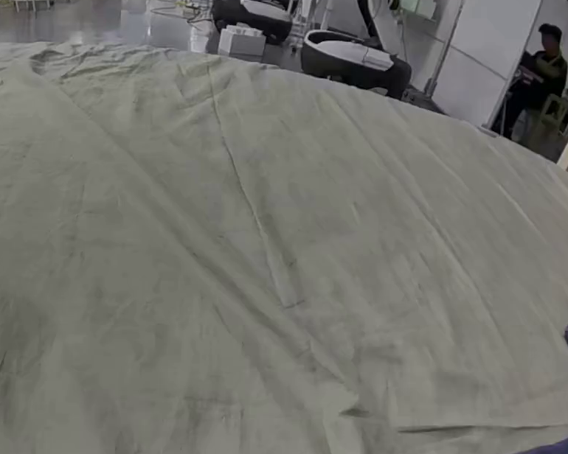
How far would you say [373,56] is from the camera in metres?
2.718

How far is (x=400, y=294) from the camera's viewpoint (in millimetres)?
333

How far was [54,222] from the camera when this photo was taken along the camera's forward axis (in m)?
0.275

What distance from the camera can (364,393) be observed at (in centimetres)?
23.8

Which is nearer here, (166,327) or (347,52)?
(166,327)

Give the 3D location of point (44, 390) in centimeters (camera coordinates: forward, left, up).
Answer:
(17.0, 11.5, -7.8)

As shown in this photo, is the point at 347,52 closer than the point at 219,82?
No

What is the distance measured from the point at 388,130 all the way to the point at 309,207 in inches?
14.62

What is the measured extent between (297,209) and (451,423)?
22.0 centimetres

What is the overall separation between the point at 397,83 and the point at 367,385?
2893mm

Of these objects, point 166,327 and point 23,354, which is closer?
point 23,354

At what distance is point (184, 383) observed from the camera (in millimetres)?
203

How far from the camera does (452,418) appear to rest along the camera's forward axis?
24.7 centimetres

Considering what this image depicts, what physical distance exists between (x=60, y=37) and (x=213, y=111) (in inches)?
127.96

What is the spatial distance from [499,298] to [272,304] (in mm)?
255

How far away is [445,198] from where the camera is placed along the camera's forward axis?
0.543 metres

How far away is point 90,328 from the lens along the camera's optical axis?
21.1 cm

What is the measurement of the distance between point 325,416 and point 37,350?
0.162 m

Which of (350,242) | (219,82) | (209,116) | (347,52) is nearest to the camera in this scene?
(350,242)

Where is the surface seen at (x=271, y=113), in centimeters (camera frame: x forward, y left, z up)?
(58.9, 1.2, 15.8)

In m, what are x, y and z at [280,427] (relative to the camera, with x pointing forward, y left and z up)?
(0.200, -0.002, -0.101)

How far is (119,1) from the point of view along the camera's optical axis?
468.2 cm

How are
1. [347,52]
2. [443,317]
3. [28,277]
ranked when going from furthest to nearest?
[347,52]
[443,317]
[28,277]
